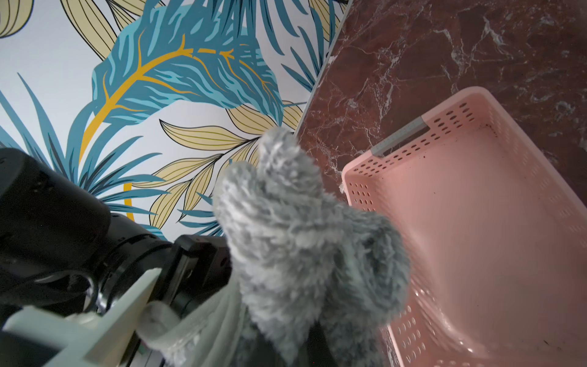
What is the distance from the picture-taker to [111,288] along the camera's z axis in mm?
142

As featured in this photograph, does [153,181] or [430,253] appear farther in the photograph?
[153,181]

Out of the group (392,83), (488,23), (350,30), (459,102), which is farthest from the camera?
(350,30)

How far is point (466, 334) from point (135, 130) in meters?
0.686

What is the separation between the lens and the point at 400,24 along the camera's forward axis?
0.413 metres

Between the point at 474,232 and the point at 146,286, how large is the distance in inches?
14.85

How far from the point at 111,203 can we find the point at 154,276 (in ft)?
1.731

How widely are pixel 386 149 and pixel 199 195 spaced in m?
0.530

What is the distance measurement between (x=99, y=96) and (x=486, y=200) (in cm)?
68.4

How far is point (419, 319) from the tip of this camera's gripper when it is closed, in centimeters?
33.7

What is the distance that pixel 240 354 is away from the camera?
0.206 ft

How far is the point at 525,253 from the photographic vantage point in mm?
247

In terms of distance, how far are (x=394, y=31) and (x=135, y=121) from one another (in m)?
0.582

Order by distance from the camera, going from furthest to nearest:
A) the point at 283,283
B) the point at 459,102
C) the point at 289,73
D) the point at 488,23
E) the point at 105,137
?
the point at 289,73 > the point at 105,137 > the point at 488,23 > the point at 459,102 > the point at 283,283

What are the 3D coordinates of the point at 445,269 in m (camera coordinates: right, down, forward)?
(0.231, 0.123, 0.302)

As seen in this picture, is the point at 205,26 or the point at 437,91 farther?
the point at 205,26

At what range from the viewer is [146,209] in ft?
1.851

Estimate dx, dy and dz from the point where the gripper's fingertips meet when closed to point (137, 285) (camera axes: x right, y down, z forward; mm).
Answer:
(-85, 4, 20)

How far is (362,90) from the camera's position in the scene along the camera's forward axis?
462 mm

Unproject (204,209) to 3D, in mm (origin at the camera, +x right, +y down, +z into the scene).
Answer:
(-267, 86, 659)

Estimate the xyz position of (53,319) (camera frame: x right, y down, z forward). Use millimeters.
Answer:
(-89, 49, 78)

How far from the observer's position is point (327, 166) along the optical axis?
509mm

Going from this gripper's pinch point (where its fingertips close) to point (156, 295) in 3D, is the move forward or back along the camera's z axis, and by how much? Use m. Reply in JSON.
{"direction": "forward", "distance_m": 0.025}

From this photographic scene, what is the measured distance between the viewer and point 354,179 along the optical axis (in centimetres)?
37.8

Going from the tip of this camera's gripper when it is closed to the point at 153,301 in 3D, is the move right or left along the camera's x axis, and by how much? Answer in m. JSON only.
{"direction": "left", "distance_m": 0.078}

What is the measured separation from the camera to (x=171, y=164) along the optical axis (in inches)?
21.39
